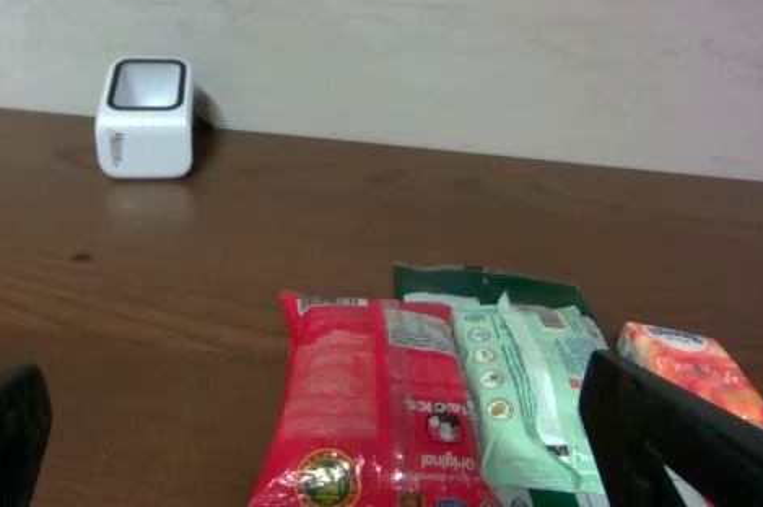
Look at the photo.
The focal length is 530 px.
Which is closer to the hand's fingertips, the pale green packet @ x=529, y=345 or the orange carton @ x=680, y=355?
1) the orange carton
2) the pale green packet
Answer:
2
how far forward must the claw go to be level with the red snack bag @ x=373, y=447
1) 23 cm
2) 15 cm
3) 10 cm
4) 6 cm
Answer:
3
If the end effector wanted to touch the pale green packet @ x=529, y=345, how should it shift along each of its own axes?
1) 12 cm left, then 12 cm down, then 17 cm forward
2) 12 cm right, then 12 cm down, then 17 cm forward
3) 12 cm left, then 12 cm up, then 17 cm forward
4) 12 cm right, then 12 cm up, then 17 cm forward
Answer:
2
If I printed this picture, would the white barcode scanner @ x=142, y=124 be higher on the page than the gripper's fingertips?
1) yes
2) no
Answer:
1
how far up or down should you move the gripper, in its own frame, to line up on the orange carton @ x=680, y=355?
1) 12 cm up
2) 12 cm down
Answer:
2
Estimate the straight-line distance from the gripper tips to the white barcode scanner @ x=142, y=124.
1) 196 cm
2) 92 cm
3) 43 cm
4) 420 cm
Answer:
3
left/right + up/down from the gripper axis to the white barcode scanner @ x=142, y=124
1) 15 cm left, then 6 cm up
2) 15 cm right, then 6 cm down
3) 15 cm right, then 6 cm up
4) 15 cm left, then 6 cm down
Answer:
4
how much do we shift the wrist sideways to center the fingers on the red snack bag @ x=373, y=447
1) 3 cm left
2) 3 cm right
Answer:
2
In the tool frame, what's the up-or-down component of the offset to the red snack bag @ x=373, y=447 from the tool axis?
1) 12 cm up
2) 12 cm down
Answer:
2
